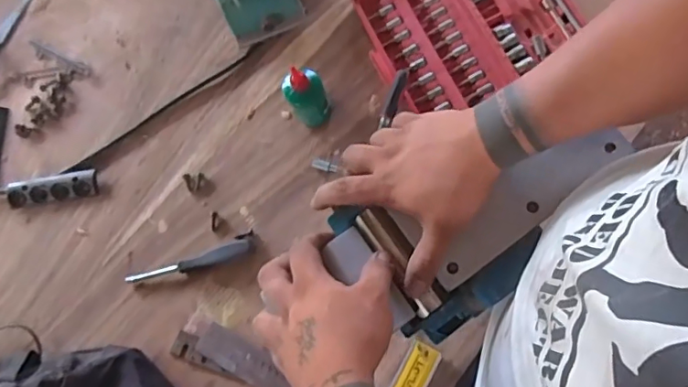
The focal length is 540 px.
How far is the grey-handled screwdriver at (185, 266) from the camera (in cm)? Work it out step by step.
Edge pixels: (131, 285), (257, 239)
Actual size across the view ≈ 15.4 cm
Size in the image = √((257 - 131)² + (285 - 239)²) = 134 px
Depth = focal length × actual size / size in the image = 540 × 15.4 / 134 = 62.1 cm
